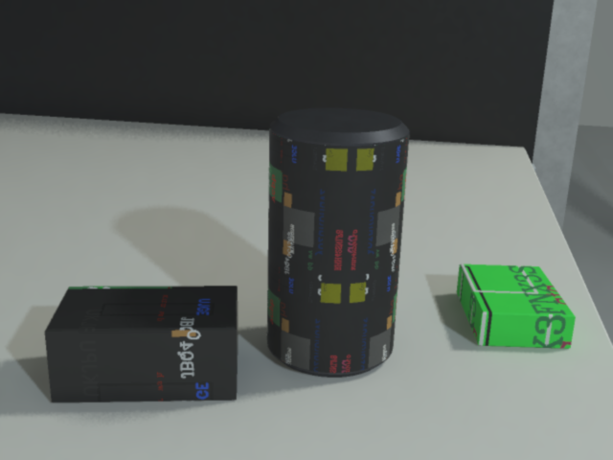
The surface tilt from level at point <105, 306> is 0 degrees.
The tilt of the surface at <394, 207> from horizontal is 90 degrees.
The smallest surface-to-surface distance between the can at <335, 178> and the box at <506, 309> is 5 cm.
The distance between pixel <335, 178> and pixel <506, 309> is 13 cm.
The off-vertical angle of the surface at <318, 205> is 0 degrees.
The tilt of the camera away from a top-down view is 70 degrees.
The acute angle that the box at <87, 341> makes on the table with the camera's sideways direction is 4 degrees.
